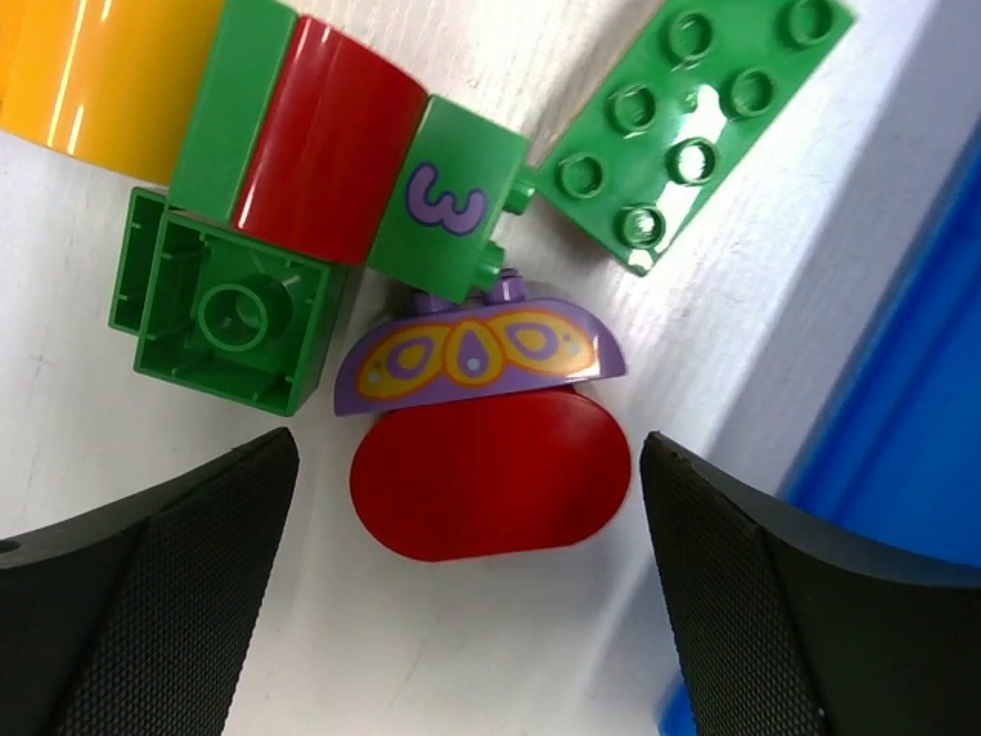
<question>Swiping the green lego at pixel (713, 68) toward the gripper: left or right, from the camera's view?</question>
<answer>left</answer>
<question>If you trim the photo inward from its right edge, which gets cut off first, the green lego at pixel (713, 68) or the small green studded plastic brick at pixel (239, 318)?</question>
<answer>the green lego</answer>
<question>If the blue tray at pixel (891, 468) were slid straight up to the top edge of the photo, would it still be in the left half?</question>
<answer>no</answer>
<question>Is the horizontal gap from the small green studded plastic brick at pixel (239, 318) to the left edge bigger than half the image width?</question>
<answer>no</answer>
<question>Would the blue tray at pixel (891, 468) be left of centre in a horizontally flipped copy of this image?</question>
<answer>yes</answer>
